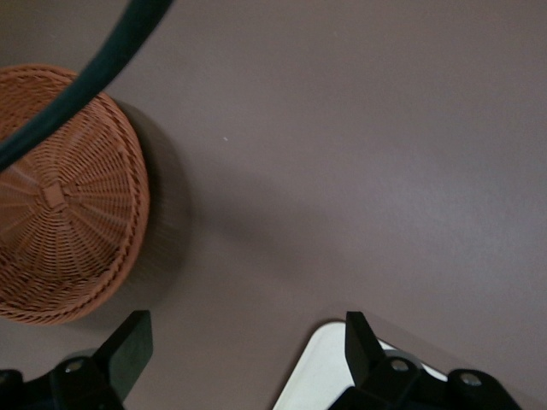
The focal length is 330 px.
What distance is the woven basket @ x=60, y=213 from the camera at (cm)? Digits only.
40.3
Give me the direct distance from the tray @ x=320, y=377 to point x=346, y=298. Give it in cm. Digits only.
9.5
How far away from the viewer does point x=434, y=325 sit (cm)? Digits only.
35.1
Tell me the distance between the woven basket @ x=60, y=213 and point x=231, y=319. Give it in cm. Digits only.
24.6
